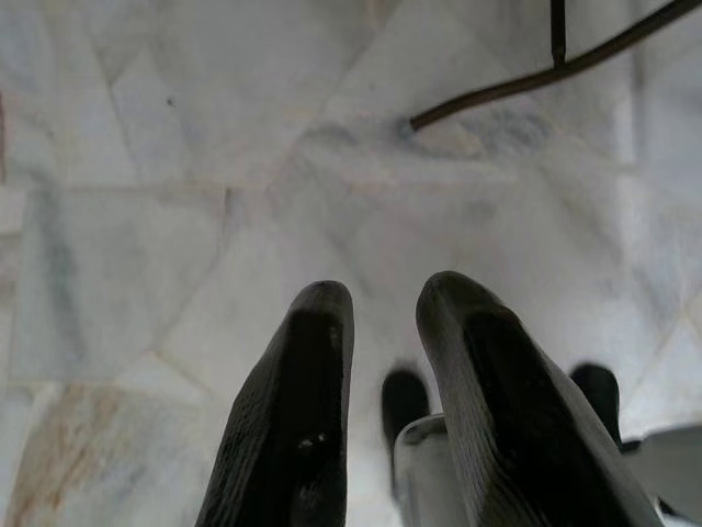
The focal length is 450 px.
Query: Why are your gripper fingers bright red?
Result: They aren't red; they're dark grey and black.
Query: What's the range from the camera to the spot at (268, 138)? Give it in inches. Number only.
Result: 28.8
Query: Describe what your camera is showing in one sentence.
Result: Two dark, ridged gripper fingers reach over a pale, marble-like floor, with a thin brown bar at the upper right and some dark and grey objects at the lower right.
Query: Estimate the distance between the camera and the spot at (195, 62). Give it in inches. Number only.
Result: 30.9
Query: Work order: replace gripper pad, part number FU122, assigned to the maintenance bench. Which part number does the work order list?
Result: The work order lists part number FU122.
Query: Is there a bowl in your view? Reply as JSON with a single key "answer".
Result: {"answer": "no"}
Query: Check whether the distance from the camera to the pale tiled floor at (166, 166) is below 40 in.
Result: yes
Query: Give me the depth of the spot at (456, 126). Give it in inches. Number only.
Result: 27.9
